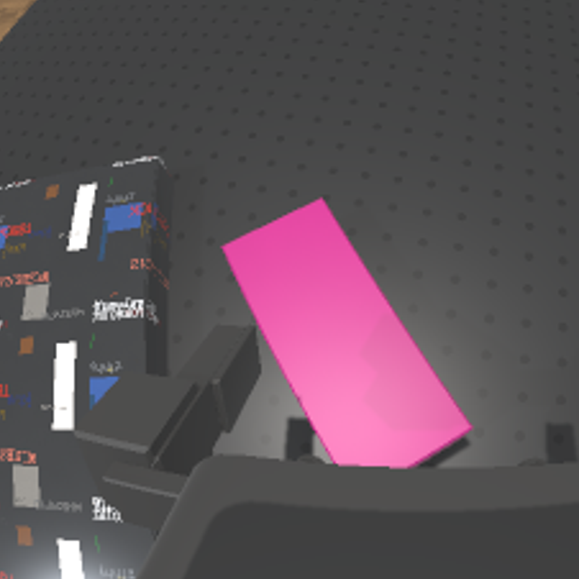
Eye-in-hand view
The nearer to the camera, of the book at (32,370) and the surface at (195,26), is the book at (32,370).
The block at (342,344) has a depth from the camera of 20.1 centimeters.
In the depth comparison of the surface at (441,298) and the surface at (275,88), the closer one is the surface at (441,298).
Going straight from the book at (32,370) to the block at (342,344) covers 14.6 centimeters.
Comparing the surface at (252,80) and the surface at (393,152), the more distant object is the surface at (252,80).
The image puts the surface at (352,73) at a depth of 29.9 centimeters.
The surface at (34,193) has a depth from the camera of 26.6 centimeters.
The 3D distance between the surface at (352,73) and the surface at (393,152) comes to 7.1 centimeters.
